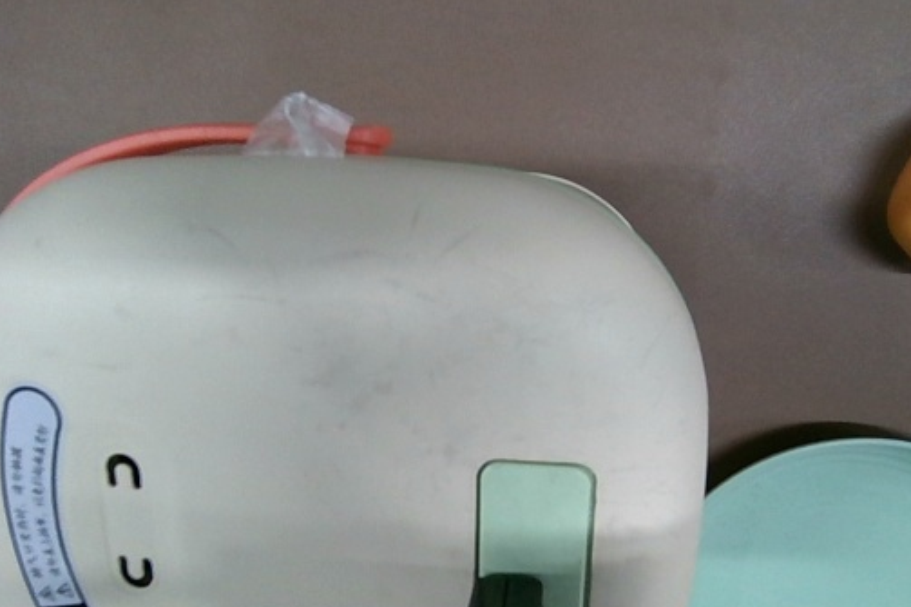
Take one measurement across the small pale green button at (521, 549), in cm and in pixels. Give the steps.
Real size: about 2.4 cm
Endpoints: (479, 549), (589, 549)
Apparent size = 589 - 479 = 110 px
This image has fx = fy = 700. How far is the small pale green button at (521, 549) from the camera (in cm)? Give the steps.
Depth = focal length * real size / apparent size = 700 * 2.4 / 110 = 15.3 cm
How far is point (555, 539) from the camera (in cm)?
15.1
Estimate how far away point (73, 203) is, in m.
0.149
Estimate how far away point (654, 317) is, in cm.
14.8
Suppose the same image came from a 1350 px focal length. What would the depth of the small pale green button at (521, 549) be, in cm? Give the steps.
Depth = focal length * real size / apparent size = 1350 * 2.4 / 110 = 29.5 cm
